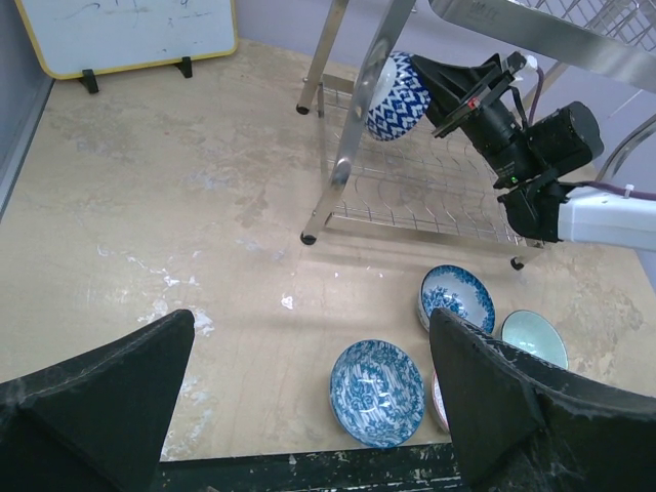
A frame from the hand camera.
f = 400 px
The forward offset of the blue bowl near 402,99 from the gripper's fingertips along the approach axis is 368mm.
For alignment with the blue bowl near 402,99, the direction of travel is right.
